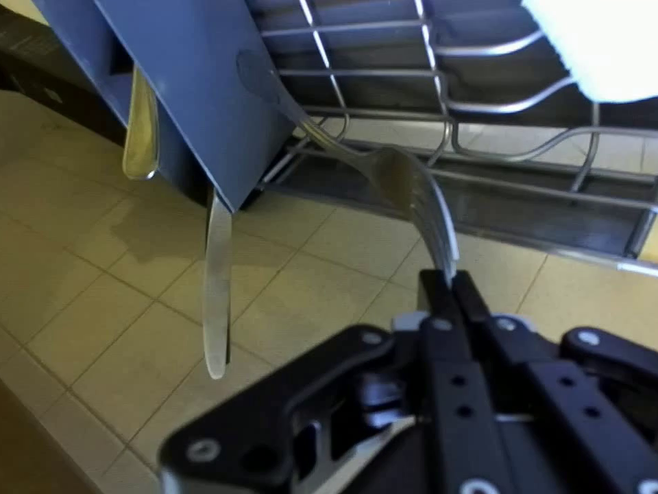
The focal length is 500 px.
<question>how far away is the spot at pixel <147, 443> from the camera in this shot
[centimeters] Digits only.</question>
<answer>40.2</answer>
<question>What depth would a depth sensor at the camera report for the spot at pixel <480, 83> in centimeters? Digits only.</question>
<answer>28.5</answer>
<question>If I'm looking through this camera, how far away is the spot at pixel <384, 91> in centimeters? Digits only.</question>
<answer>33.7</answer>
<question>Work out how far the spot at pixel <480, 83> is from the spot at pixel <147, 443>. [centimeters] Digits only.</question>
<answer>35.7</answer>
